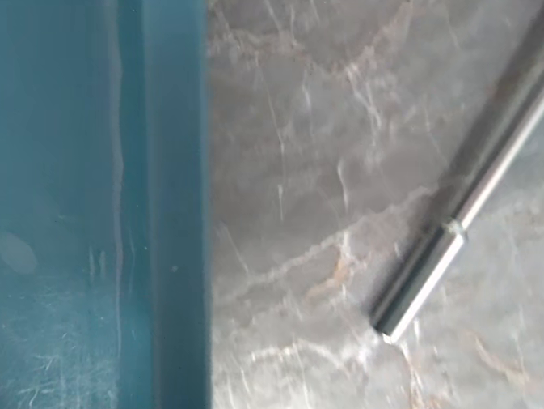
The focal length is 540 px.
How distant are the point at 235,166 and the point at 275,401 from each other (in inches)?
2.68

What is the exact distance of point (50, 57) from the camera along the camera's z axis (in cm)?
13.3

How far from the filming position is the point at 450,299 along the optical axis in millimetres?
172

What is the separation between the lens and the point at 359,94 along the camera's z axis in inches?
6.36

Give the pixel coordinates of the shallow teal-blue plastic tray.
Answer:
(173, 150)

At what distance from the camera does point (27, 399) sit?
0.468ft

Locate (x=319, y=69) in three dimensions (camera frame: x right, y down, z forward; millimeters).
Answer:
(12, -35, 159)

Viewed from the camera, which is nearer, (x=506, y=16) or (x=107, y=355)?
(x=107, y=355)

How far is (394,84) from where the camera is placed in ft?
0.534

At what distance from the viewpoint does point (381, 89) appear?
0.162 metres

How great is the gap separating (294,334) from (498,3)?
0.338ft

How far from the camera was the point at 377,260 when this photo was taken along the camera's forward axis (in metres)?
0.167

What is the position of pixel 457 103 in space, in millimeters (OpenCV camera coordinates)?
(50, -26, 166)

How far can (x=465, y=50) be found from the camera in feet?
0.540

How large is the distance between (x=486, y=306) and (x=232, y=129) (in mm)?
90

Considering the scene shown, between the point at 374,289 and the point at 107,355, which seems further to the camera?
the point at 374,289

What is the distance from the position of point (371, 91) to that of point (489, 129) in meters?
0.035
